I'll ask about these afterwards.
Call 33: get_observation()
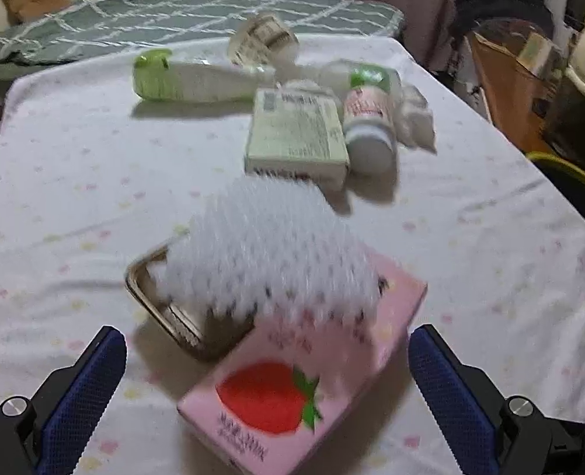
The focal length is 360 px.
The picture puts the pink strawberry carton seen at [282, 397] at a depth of 5 in.
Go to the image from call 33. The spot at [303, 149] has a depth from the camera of 10 in.
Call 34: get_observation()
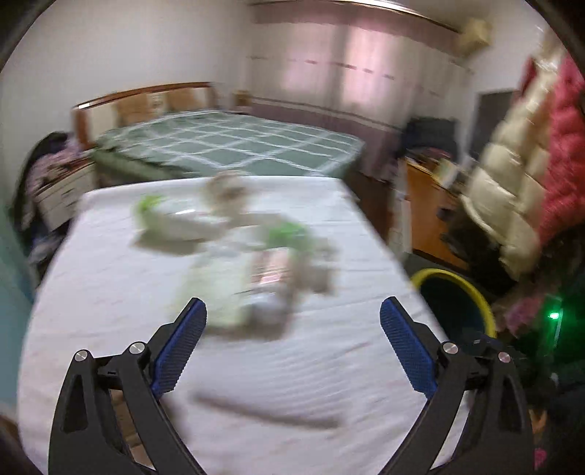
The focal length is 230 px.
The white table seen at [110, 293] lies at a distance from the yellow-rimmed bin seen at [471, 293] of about 27 in.
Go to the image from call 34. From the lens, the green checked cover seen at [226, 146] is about 53 in away.
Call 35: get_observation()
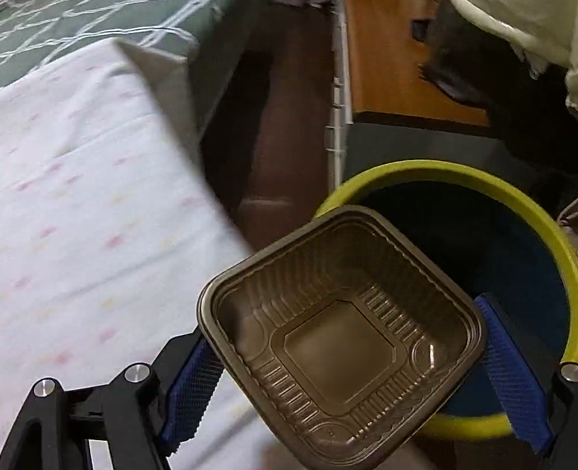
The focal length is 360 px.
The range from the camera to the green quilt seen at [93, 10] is 40 in.
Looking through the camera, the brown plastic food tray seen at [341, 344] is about 5 in away.
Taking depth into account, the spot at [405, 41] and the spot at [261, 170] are 31 in apart.
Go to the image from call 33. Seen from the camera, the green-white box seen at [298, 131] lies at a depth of 11 in.
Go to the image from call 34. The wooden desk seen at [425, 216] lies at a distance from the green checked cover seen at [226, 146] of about 49 in.
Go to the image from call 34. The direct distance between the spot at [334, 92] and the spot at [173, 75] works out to 83 in.
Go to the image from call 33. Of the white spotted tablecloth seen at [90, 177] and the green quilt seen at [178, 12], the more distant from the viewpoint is the green quilt.
